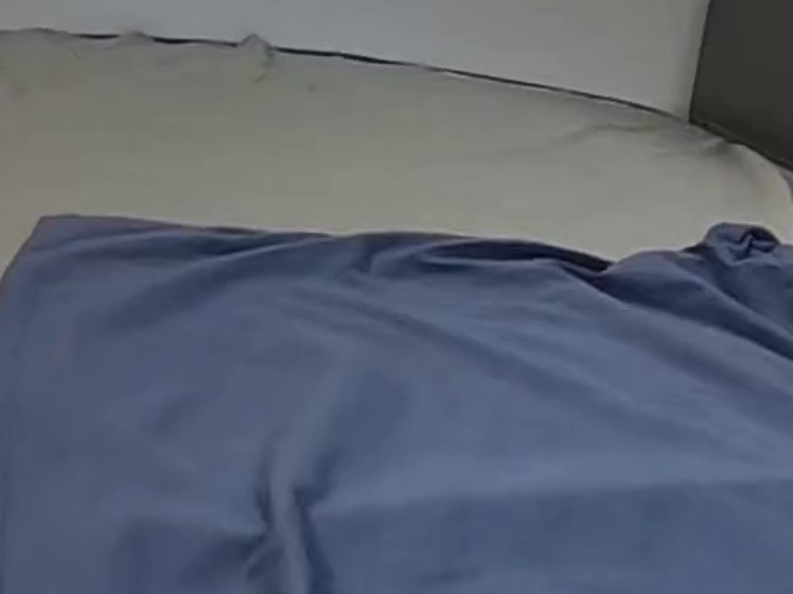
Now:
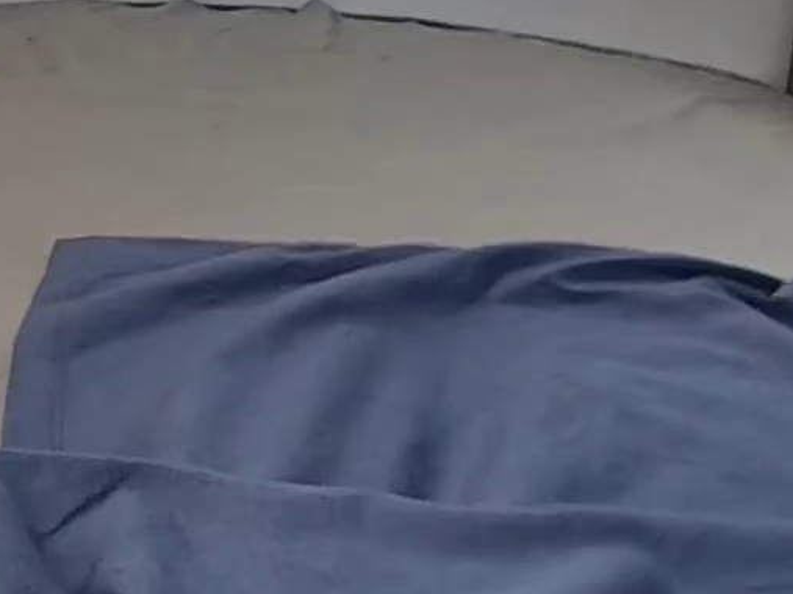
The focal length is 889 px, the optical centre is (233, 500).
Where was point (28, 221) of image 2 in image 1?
[6, 207]
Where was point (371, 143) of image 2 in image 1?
[289, 157]
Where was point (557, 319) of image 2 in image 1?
[418, 281]
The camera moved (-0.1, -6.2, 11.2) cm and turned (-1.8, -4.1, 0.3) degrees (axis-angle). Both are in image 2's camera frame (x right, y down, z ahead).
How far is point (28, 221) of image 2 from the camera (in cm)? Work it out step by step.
In image 1: (6, 207)
Lens distortion: too large to triangulate
Estimated depth ≈ 43.0 cm
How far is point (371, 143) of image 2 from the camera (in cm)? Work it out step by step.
In image 1: (289, 157)
Lens distortion: too large to triangulate
Estimated depth ≈ 57.5 cm
